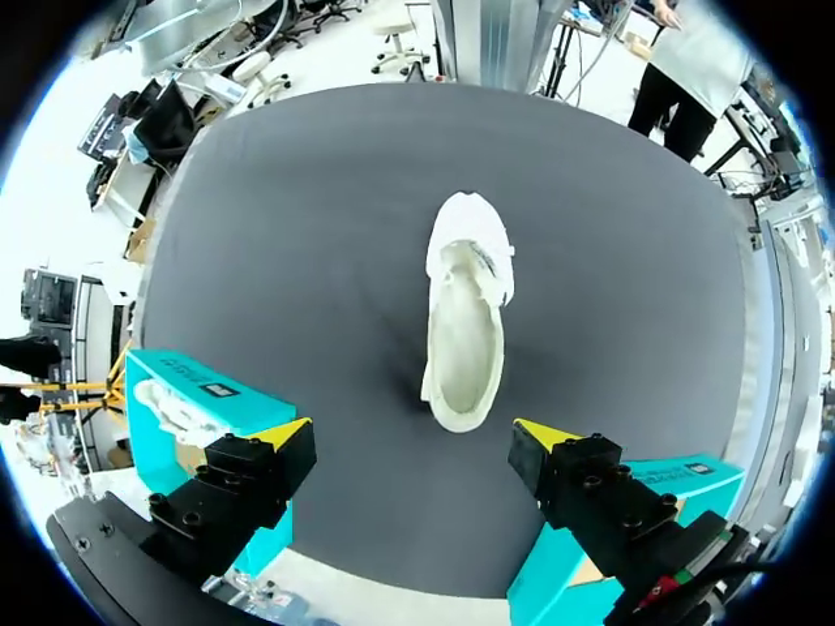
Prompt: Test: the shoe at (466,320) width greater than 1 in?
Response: Yes.

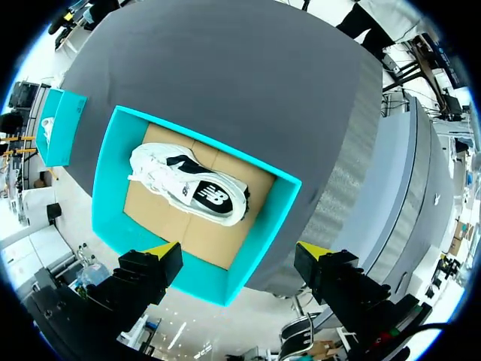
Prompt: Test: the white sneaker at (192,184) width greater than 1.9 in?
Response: Yes.

